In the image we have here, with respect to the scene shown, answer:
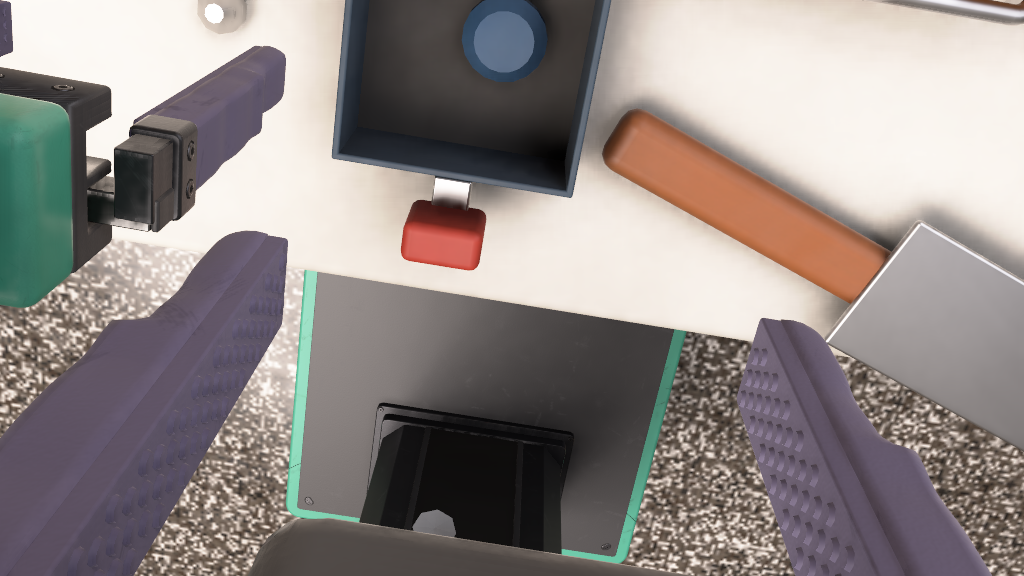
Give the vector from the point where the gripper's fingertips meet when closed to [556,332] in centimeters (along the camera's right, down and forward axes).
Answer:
(4.5, 4.0, 82.9)

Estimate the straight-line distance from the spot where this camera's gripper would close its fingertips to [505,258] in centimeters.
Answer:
29.1

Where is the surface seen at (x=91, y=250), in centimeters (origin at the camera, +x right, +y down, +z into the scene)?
(-9.6, -0.9, 22.0)

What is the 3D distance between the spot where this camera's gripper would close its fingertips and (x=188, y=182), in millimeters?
105

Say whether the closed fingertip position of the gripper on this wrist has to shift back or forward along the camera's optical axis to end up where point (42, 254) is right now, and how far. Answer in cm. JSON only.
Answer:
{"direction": "forward", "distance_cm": 2.7}

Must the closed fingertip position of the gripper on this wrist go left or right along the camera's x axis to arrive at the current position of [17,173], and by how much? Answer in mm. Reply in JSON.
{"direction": "left", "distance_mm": 95}

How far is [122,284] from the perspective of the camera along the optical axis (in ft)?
4.136

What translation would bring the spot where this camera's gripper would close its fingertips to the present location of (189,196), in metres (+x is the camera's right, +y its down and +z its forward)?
(-0.078, -0.028, 0.064)

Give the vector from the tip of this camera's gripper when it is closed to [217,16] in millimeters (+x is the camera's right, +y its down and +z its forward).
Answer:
(-124, -119, 235)

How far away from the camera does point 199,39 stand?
16.60 inches

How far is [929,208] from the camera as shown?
0.442 m

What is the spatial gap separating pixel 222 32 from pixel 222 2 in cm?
1.4

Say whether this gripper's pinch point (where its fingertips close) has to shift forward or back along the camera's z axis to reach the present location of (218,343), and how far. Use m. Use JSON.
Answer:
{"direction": "back", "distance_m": 0.038}

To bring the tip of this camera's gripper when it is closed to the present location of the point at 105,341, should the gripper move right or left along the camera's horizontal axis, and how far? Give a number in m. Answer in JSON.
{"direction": "left", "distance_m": 0.053}

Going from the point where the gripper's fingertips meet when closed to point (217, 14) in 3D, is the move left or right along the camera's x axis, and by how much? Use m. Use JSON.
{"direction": "left", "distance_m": 0.124}

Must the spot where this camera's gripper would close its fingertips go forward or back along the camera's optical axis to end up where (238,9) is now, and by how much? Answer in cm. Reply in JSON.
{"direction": "forward", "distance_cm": 24.0}

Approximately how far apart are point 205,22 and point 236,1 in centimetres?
1.6

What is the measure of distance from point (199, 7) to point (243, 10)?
1.8 cm

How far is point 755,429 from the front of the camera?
156 mm

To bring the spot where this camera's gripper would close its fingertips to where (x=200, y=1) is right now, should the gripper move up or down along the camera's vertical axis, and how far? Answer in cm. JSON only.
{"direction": "up", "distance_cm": 12.6}
